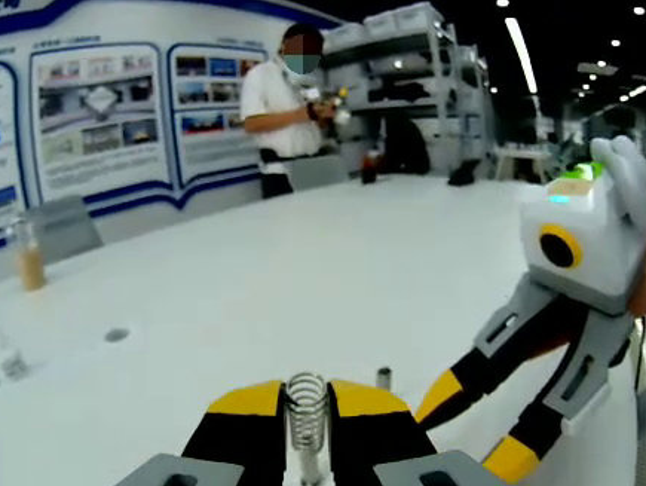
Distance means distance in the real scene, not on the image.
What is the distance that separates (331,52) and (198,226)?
216.0cm

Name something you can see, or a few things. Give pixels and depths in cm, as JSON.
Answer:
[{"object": "spring", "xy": [308, 410], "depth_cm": 10.6}]

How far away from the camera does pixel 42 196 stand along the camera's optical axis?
1.321 meters

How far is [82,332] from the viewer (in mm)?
365

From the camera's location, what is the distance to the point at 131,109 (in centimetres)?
166.9

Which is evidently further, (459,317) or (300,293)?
(300,293)

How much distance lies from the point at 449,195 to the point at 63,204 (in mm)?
1867

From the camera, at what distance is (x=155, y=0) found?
1534 millimetres

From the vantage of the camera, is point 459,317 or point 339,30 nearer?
point 459,317

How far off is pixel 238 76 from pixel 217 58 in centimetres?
24.3

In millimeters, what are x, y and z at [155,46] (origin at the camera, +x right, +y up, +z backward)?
(-1157, 1382, -1667)

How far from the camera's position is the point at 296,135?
1.576 metres

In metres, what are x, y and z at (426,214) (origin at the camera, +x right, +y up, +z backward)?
(0.300, 0.079, -0.871)

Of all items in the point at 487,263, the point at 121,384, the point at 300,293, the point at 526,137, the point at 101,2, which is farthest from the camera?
the point at 526,137

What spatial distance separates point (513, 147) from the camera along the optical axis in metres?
4.588

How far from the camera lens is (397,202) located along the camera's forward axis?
1.047 metres

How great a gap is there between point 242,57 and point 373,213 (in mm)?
2121

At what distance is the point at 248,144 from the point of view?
8.125ft
